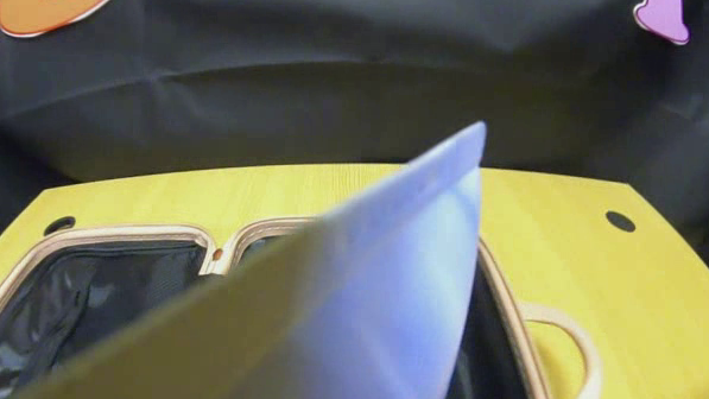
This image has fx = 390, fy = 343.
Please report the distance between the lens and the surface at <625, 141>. about 556 mm
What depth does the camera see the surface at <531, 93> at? about 515 mm
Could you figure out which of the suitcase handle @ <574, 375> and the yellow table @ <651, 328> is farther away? the yellow table
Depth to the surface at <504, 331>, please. about 223 mm
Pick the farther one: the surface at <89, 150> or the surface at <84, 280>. the surface at <89, 150>
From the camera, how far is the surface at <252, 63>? about 474 mm
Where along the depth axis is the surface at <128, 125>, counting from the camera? about 496 mm
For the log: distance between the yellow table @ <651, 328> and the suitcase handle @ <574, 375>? about 150 mm
